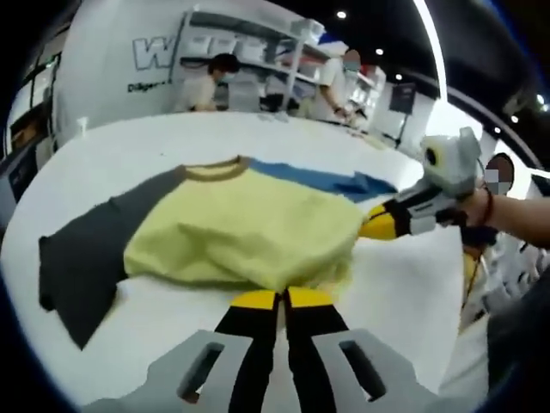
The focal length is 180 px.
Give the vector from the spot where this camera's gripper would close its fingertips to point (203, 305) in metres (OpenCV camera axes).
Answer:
(-0.071, 0.045, 0.024)

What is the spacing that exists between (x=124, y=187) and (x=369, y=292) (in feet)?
1.464

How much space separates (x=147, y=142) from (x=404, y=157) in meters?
1.308

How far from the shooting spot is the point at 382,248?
254 mm

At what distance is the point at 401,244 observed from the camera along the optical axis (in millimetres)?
267

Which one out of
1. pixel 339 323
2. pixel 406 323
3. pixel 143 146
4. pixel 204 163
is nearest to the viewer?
pixel 339 323

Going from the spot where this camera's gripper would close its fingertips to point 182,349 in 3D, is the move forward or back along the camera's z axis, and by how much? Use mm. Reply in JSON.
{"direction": "back", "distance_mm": 81}

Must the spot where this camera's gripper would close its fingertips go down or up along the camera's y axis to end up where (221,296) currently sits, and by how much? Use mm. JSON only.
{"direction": "down", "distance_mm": 39}

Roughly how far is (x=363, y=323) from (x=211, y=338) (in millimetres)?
171

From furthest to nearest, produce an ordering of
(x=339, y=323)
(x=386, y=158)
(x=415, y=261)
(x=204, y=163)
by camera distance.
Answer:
(x=386, y=158)
(x=204, y=163)
(x=415, y=261)
(x=339, y=323)

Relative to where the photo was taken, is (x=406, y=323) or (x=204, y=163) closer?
(x=406, y=323)

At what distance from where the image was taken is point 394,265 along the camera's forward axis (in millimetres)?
226

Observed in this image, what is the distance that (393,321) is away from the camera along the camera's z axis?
153 mm

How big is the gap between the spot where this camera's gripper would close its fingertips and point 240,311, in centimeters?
4.8

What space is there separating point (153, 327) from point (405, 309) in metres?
0.286

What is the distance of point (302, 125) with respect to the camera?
0.938m

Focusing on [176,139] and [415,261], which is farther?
[176,139]

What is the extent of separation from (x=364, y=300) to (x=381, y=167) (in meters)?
0.580

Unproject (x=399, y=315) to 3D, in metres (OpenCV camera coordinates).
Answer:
(0.148, 0.134, 0.159)

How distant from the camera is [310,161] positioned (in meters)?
0.488

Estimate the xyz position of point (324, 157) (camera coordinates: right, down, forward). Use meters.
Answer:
(0.142, -0.155, 0.546)

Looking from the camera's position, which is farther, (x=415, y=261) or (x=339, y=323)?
(x=415, y=261)

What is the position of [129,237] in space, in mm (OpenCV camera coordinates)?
(-193, 39, 175)

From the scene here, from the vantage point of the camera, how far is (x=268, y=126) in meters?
0.772

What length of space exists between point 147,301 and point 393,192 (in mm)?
545

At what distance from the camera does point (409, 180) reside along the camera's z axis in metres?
0.574

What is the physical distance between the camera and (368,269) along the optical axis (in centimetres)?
21.6
